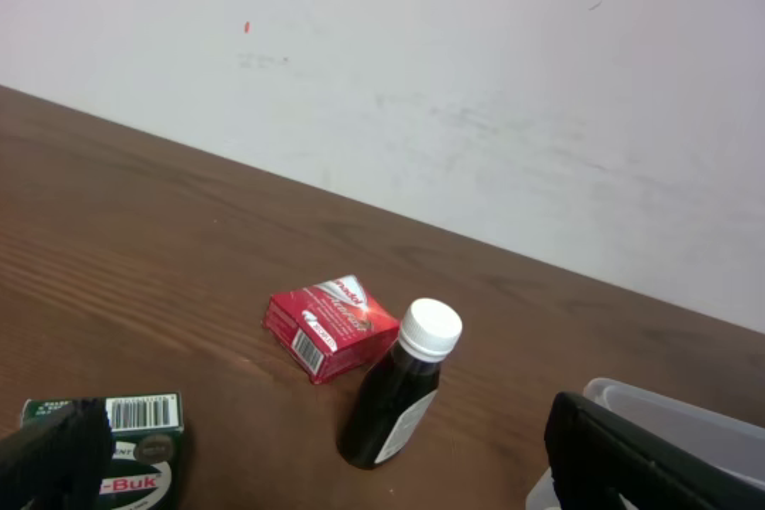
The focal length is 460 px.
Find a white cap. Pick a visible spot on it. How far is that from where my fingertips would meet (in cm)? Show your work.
Where the fingertips would meet: pixel (313, 419), depth ≈ 9.5 cm
White cap: pixel (432, 325), depth ≈ 24.3 cm
Ahead = object depth − fingertip depth = 24.3 − 9.5 = 14.8 cm
Right of the fingertips ≈ 6.2 cm
Down from the fingertips ≈ 0.2 cm
Straight-line distance = √(ahead² + right² + down²) = √(14.8² + 6.2² + 0.2²) = 16.0 cm
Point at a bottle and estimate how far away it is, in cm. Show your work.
Location: (397, 390)
Opposite edges: (371, 368), (430, 403)
Apparent size = √((430 − 371)² + (403 − 368)²) = 69 px
Real size ≈ 3.9 cm
Depth = focal length × real size / apparent size = 460 × 3.9 / 69 = 26.0 cm
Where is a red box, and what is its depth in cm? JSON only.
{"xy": [335, 327], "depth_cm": 33.3}
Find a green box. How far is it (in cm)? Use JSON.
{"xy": [139, 486], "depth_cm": 21.7}
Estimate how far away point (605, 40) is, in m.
0.496
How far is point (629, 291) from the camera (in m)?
0.622
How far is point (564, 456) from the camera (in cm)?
8.8
